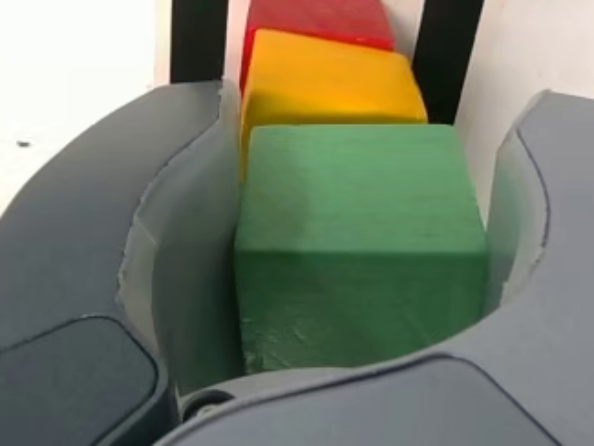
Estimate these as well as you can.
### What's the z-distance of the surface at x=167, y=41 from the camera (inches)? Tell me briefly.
It's 9 inches away.

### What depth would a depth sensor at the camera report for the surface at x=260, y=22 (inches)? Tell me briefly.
Looks like 8 inches.

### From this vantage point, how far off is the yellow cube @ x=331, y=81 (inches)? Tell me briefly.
That's 7 inches.

